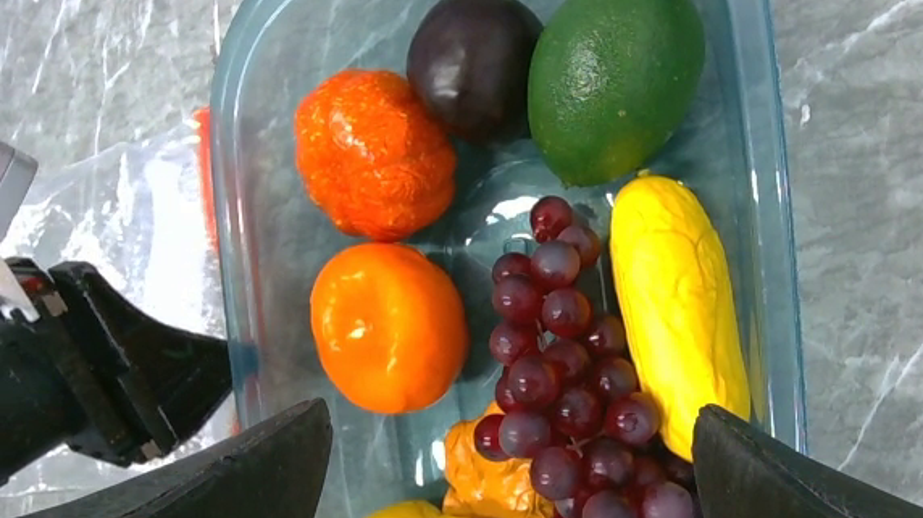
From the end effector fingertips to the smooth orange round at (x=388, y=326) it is 15.1 cm.
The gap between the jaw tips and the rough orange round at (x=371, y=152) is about 17.5 cm.
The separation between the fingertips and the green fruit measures 14.8 cm.
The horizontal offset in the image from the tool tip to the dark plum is 2.0 cm to the left.
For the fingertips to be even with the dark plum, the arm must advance 17.2 cm.
